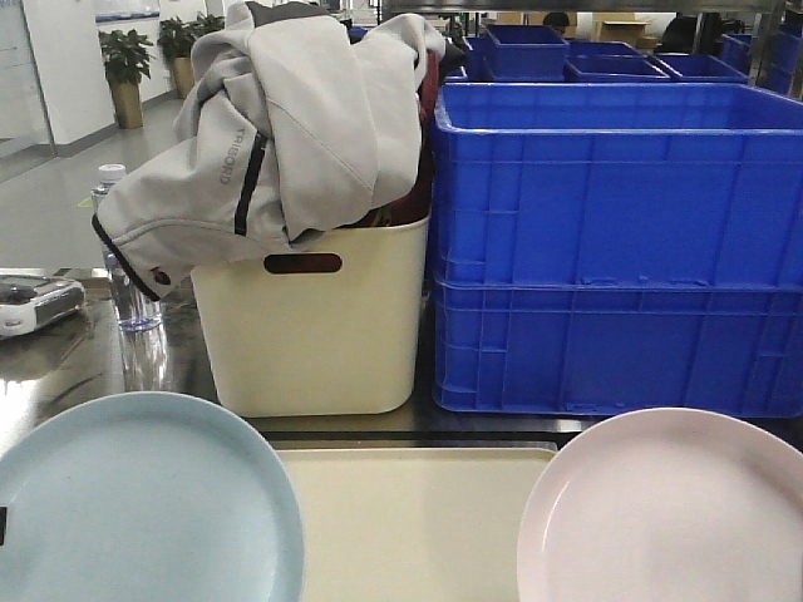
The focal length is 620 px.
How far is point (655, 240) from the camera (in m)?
0.621
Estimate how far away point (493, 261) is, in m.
0.629
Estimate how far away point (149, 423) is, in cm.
37.1
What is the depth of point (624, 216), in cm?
61.2
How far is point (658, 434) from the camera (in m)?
0.383
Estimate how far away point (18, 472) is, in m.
0.342
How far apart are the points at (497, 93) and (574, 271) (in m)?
0.340
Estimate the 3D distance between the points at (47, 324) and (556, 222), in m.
0.709
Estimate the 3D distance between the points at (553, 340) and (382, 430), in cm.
21.7
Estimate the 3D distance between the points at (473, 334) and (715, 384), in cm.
28.0
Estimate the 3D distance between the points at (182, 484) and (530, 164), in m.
0.412
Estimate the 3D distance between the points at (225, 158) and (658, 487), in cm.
38.3
